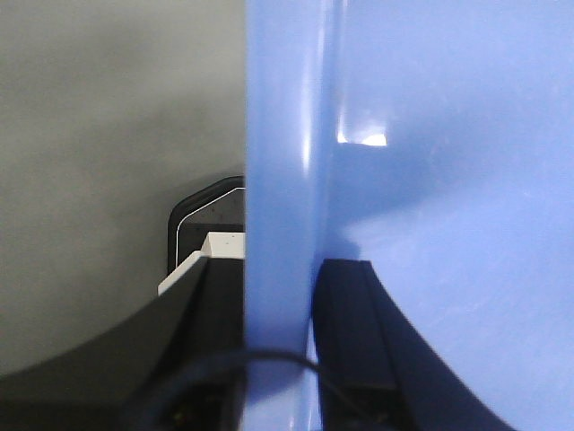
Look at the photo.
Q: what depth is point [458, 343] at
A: That's 14 cm.
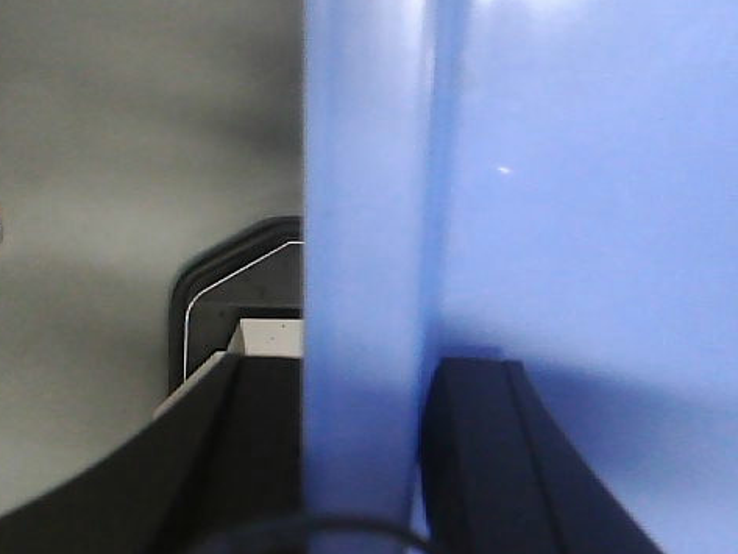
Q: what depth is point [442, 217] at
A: That's 12 cm.
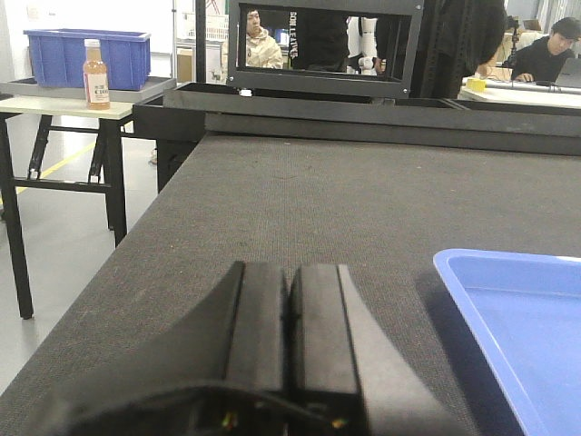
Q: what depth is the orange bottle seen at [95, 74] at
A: That's 128 cm.
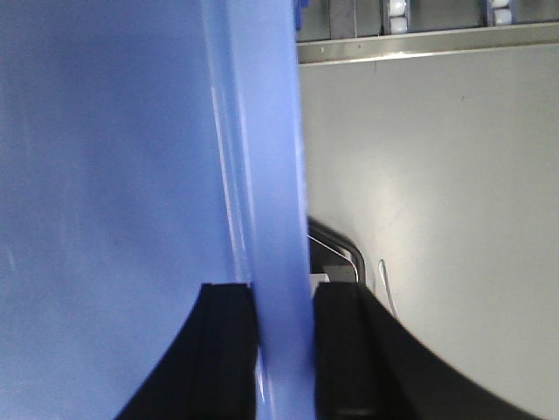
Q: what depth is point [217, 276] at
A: That's 19 cm.
